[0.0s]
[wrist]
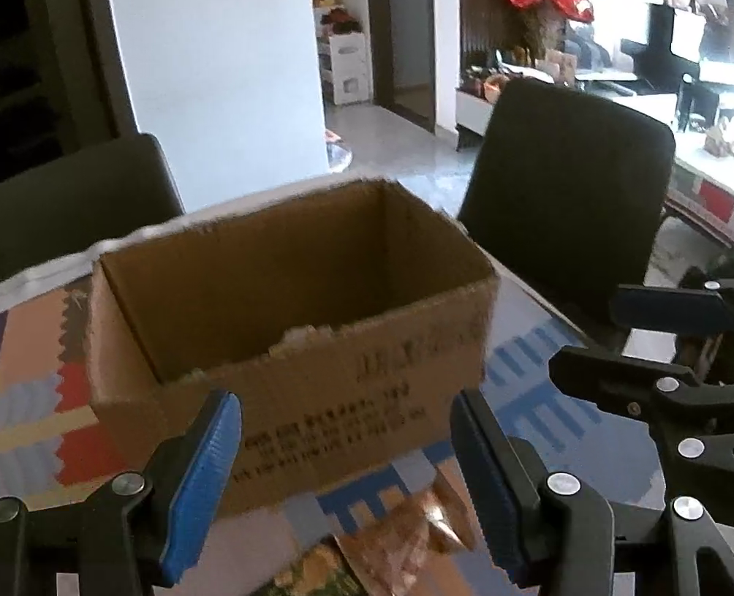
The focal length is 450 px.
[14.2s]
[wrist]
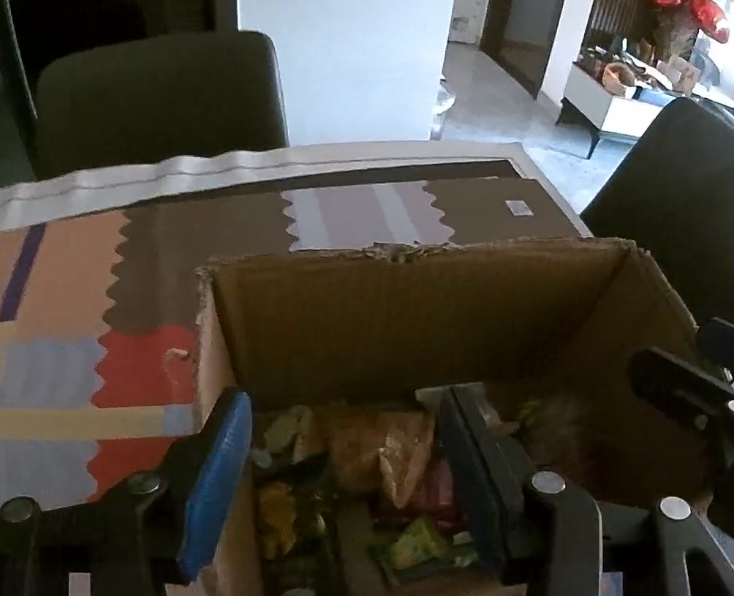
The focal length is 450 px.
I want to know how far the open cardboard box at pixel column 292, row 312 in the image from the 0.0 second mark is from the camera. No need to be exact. 39 cm
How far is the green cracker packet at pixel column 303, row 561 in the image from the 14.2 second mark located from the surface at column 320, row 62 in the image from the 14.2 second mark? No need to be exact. 124 cm
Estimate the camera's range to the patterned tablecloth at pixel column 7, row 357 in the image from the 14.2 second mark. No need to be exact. 30 cm
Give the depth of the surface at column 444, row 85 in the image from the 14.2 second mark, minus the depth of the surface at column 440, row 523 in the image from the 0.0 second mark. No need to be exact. 161 cm
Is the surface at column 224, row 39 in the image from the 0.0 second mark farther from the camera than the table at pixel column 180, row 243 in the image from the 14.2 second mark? Yes
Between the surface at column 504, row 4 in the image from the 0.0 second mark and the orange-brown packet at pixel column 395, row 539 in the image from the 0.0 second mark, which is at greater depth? The surface at column 504, row 4 in the image from the 0.0 second mark
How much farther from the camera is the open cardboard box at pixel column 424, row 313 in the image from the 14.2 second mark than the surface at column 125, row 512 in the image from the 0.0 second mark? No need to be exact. 17 cm
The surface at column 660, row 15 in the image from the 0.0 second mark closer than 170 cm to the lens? No
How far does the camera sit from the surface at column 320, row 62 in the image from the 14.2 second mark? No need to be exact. 115 cm
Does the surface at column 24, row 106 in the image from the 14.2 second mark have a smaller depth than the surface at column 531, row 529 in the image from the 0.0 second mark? No
